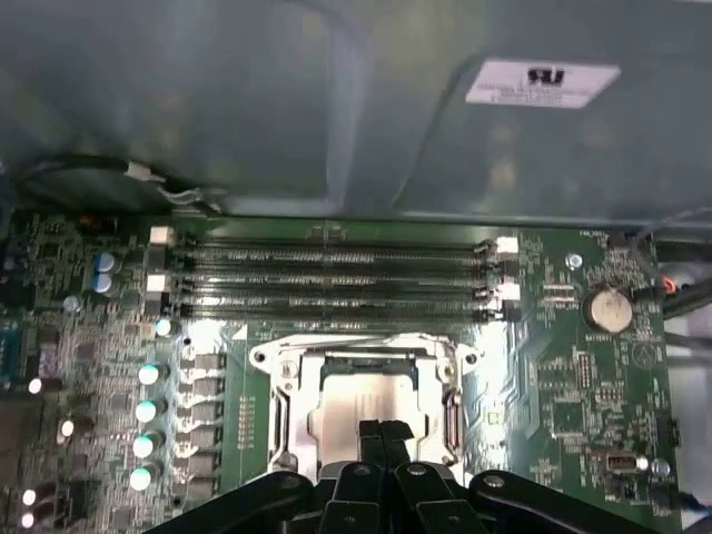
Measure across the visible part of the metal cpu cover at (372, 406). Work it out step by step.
Actual size ~ 8.1 cm
Edges: (271, 408), (459, 406)
Size in the image = sqrt((459 - 271)**2 + (408 - 406)**2) = 188 px
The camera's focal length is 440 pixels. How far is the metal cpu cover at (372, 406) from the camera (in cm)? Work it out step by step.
Distance = focal length * actual size / size in the image = 440 * 8.1 / 188 = 19.0 cm
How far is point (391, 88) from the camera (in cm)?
10.4
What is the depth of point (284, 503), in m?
0.102
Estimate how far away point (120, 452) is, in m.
0.183
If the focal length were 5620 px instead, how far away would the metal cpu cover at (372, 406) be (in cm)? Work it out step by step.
Distance = focal length * actual size / size in the image = 5620 * 8.1 / 188 = 242.1 cm
